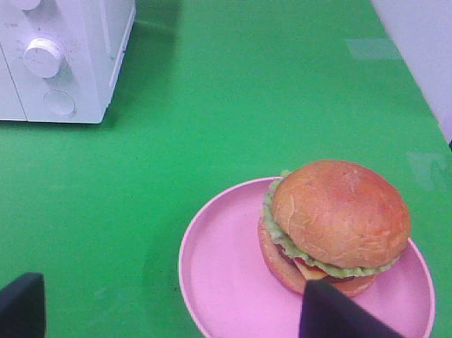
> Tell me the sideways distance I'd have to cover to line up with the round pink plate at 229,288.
Right by 5.2 cm
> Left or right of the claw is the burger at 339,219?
Right
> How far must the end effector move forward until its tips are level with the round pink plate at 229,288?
Roughly 23.3 cm
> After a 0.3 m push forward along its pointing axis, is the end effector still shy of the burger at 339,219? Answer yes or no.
No
